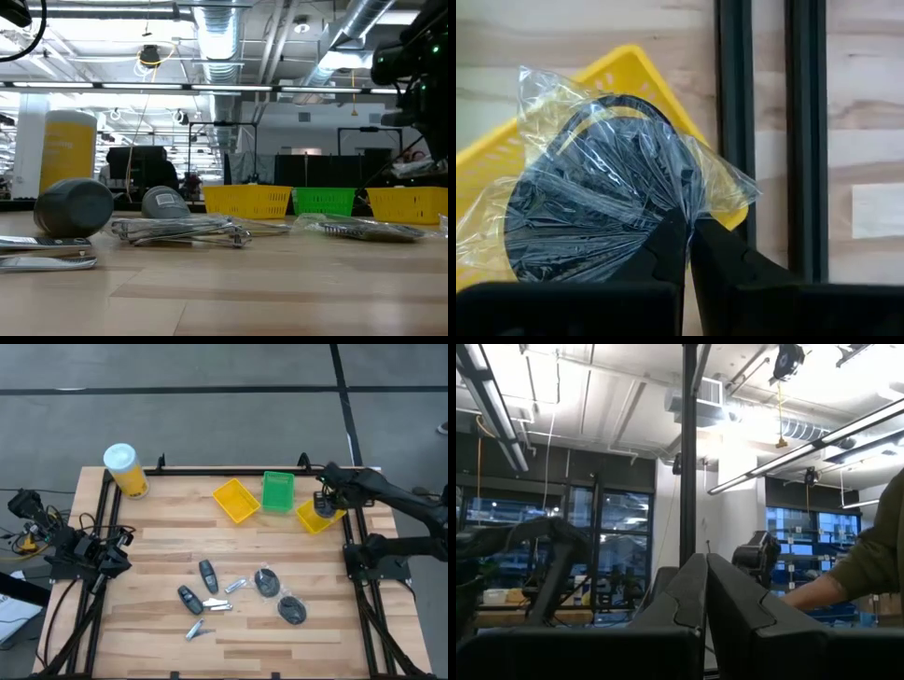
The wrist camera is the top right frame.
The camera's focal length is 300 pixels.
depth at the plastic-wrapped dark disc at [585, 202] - 128 millimeters.
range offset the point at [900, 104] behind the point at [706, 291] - 177 millimeters.
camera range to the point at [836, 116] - 249 millimeters.
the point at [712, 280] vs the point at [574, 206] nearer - The point at [712, 280].
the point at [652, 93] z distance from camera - 167 millimeters.
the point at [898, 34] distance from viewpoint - 255 millimeters.
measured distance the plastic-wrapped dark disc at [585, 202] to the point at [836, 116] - 211 millimeters.
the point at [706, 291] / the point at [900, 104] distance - 259 millimeters.
